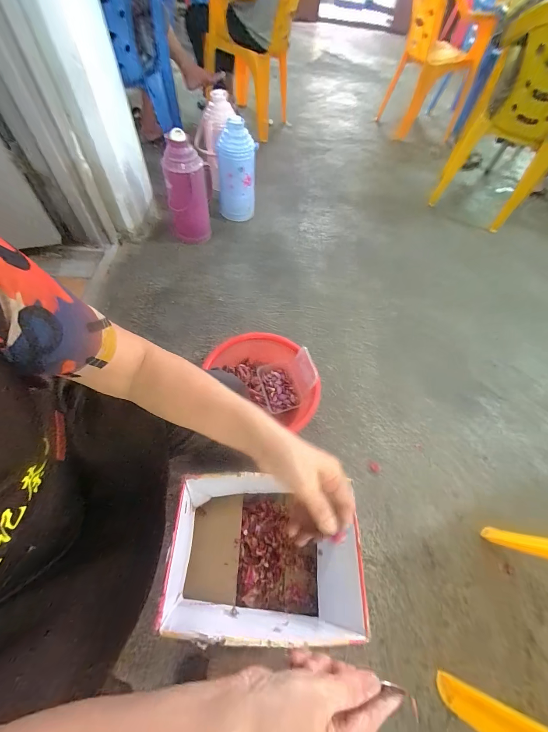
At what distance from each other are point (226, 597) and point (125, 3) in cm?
188.4

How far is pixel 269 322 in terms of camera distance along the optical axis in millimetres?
1055

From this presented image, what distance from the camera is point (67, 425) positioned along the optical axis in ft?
1.325

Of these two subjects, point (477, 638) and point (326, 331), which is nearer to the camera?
point (477, 638)

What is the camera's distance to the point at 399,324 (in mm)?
1113

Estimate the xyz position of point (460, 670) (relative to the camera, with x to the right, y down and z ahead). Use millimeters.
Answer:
(407, 662, 605)

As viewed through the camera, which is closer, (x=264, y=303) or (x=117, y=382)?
(x=117, y=382)

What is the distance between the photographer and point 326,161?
5.874ft

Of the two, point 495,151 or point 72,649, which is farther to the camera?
point 495,151

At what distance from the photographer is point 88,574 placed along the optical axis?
37.4 centimetres

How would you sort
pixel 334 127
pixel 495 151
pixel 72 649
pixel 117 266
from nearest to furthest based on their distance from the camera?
1. pixel 72 649
2. pixel 117 266
3. pixel 495 151
4. pixel 334 127

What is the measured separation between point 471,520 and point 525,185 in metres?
1.580

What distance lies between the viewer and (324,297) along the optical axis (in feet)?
3.768

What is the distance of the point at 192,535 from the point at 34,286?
64.8 cm

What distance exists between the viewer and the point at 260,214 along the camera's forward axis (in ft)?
4.635

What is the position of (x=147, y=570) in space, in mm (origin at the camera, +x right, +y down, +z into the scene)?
(-179, 289, 393)

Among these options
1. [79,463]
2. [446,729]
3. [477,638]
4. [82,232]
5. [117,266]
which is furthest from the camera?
[117,266]

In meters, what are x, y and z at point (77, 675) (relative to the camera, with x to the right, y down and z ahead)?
(-0.212, 0.334, 0.299)

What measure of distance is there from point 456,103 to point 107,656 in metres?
3.008

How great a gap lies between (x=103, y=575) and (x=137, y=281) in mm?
1042

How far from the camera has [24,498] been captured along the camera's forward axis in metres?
0.282

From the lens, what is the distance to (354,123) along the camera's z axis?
2073mm

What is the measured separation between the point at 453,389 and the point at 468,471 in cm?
27.7
